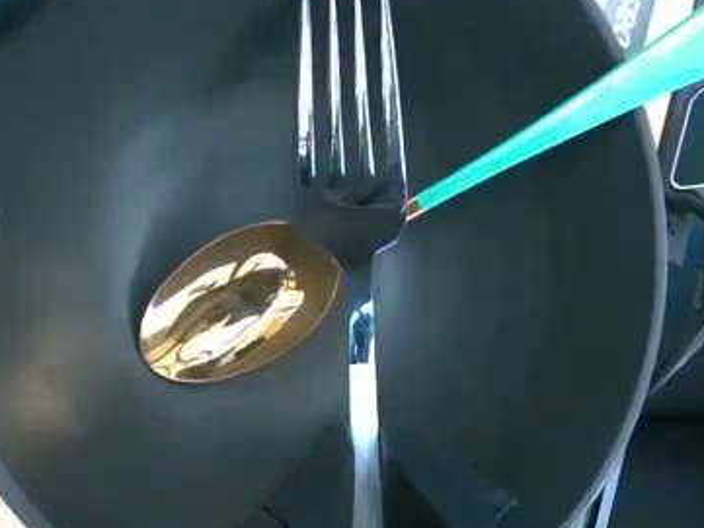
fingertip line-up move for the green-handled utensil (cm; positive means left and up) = [-7.5, 6.8]
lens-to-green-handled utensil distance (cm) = 14.4
